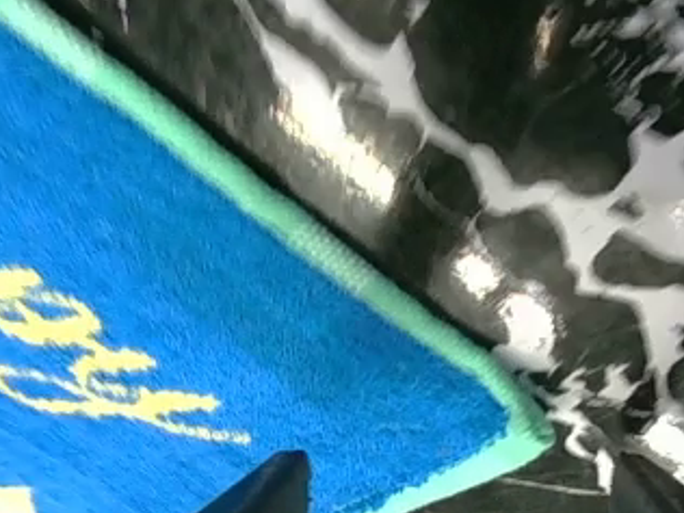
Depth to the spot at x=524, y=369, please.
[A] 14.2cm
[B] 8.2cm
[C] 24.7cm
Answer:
[A]
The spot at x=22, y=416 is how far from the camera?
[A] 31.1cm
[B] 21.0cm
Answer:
[B]
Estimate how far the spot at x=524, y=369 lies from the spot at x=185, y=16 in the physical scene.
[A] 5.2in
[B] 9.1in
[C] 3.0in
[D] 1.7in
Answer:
[C]
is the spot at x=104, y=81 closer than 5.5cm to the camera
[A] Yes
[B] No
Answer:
[B]
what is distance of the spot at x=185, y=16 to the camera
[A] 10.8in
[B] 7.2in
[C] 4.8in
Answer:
[C]
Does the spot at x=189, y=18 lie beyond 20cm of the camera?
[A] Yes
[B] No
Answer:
[B]
